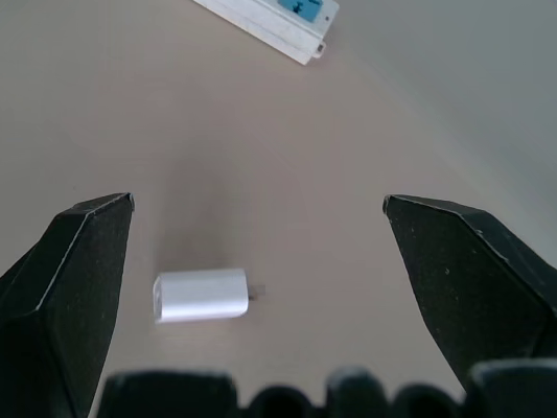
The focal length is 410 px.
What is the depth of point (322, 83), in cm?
36.2
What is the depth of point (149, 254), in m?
0.247
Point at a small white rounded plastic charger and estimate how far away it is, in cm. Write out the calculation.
Position in the image: (201, 295)
Edges: (199, 271), (202, 319)
Span in pixels = √((202 − 199)² + (319 − 271)²) = 48 px
Real span ≈ 2.5 cm
Distance from the camera = focal length × real span ÷ span in pixels = 410 × 2.5 ÷ 48 = 21.4 cm
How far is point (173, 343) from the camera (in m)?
0.230
